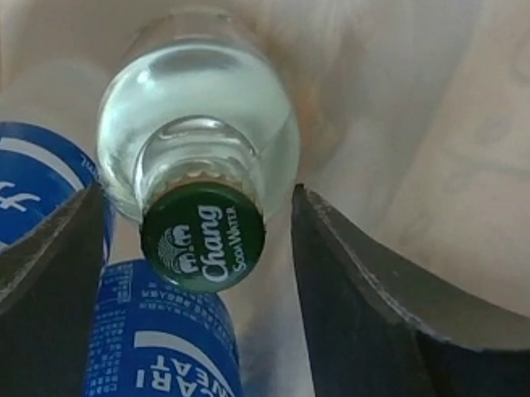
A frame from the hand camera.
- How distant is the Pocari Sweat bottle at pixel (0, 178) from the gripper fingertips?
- about 5.3 cm
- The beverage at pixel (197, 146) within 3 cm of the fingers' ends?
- yes
